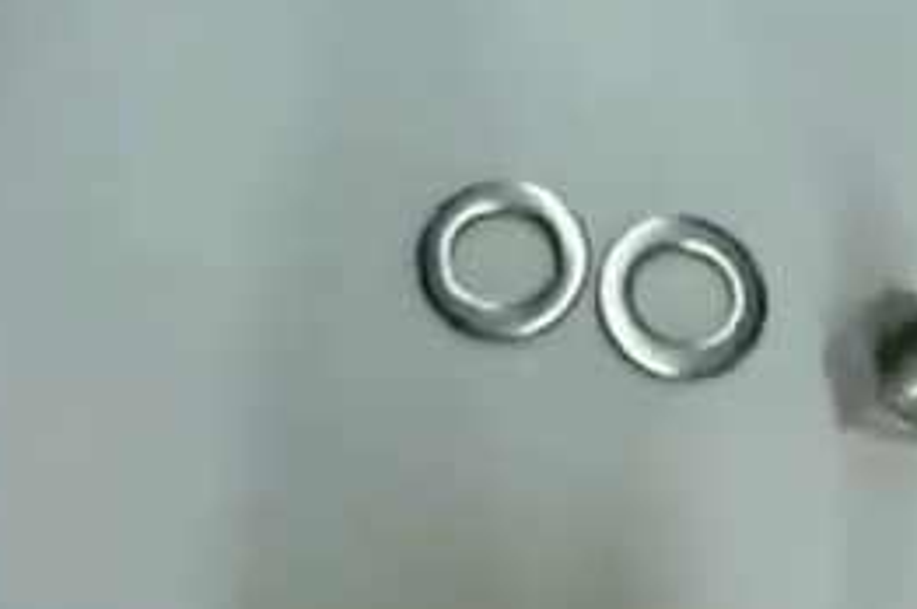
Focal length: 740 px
Q: In this picture, how far from the camera is the small washer seen at (687, 236)? Report lengths in m. A rough figure will do.
A: about 0.15 m
Q: Does the small washer seen at (687, 236) stretch wider than 0.02 m?
A: yes
